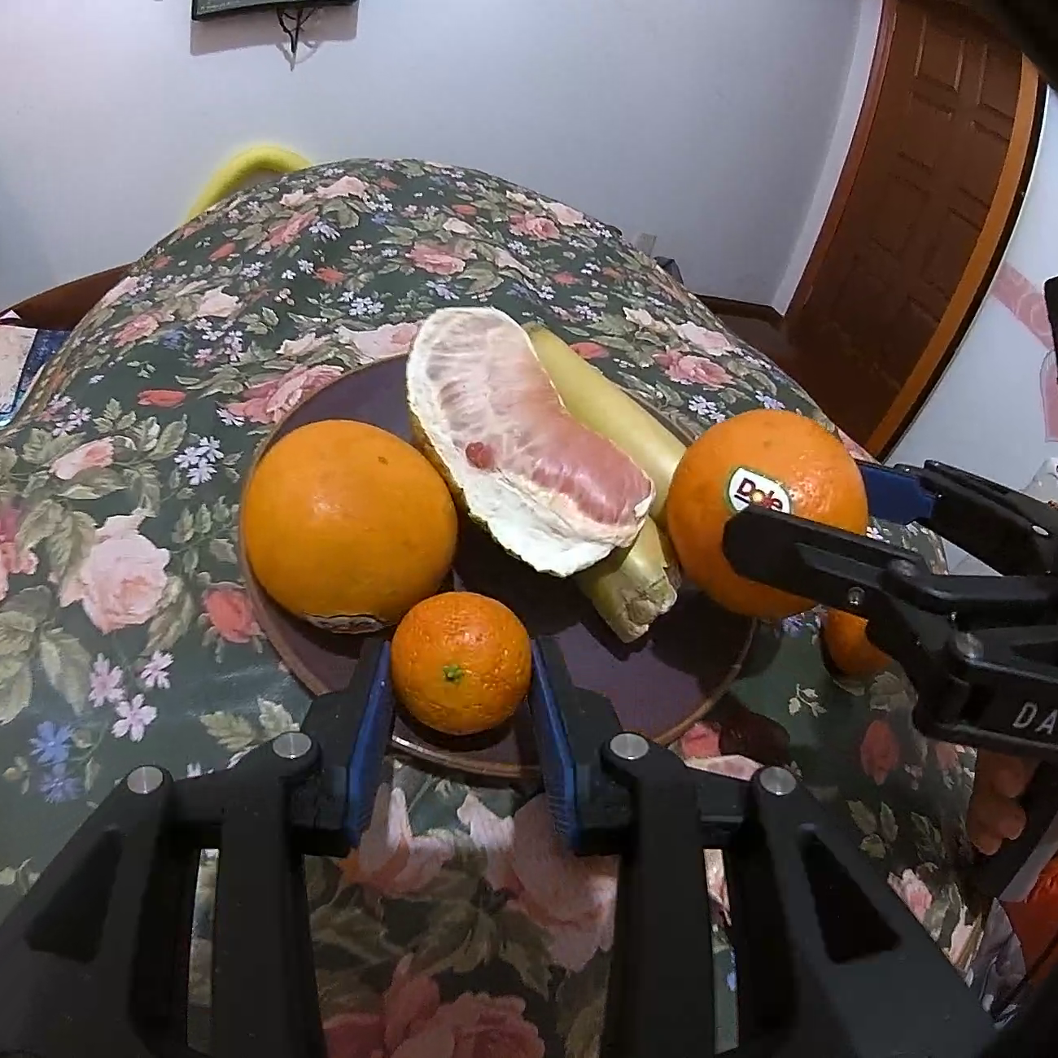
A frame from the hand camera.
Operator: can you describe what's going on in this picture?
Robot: a black gripper is holding a small orange citrus fruit at the edge of a dark round plate, which also holds a larger orange fruit, a peeled pink citrus piece and something long and pale yellow-green. another gripper on the right is holding an orange with a sticker on it. behind the table there's a plain pale wall and a brown door.
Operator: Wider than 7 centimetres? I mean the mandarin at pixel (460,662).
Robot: no
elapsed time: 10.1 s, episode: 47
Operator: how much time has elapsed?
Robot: 10.1 s have elapsed.
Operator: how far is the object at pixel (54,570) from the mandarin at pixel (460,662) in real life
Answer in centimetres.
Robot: The distance separating the mandarin at pixel (460,662) and the object at pixel (54,570) is roughly 14.8 centimetres.
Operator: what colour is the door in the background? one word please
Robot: brown
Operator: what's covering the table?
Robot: it's covered with a dark green cloth with a flower print.
